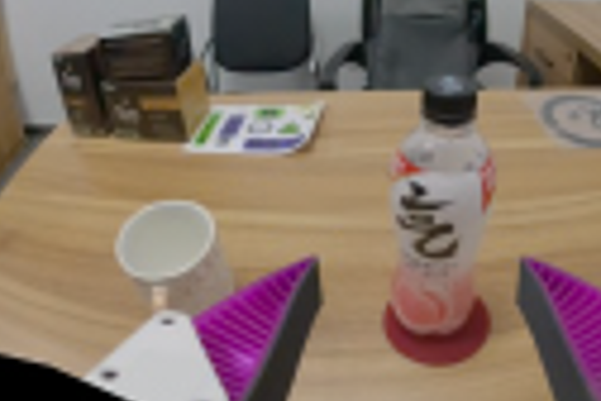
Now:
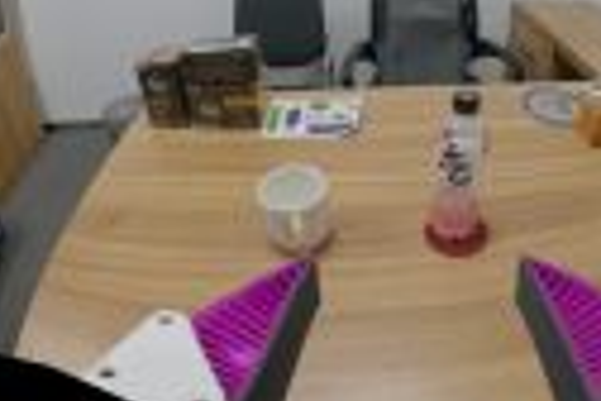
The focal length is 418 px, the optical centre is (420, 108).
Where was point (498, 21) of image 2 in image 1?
[511, 22]
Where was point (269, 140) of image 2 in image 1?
[194, 156]
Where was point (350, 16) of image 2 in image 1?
[341, 15]
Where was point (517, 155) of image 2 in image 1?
[538, 188]
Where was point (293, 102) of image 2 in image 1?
[237, 108]
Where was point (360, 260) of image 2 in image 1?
hidden
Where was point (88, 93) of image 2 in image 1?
hidden
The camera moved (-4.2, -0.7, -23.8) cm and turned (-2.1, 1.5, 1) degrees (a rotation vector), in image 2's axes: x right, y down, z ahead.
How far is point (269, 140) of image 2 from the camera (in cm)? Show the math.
Match in image 1: (194, 156)
Lens distortion: too large to triangulate
Estimated depth ≈ 73.8 cm
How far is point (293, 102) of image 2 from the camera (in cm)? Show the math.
Match in image 1: (237, 108)
Lens distortion: too large to triangulate
Estimated depth ≈ 86.6 cm
